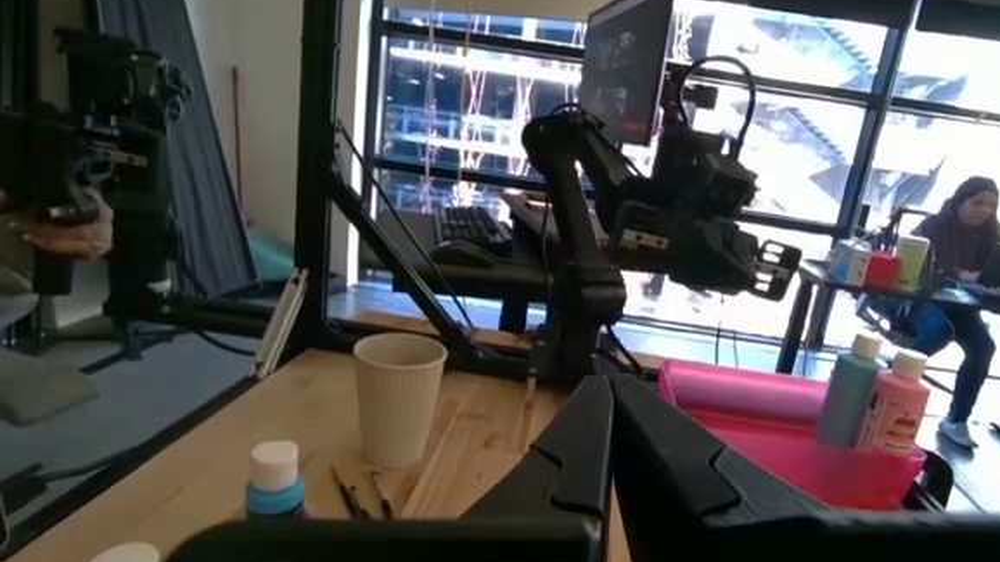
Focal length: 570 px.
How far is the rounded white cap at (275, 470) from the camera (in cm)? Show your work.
Real span: about 2.9 cm
Endpoints: (275, 441), (275, 490)
Apparent span = 490 - 441 = 49 px
Distance from the camera = focal length * real span / apparent span = 570 * 2.9 / 49 = 33.7 cm
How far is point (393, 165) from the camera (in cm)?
357.3
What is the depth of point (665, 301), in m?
3.48
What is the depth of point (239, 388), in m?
0.62
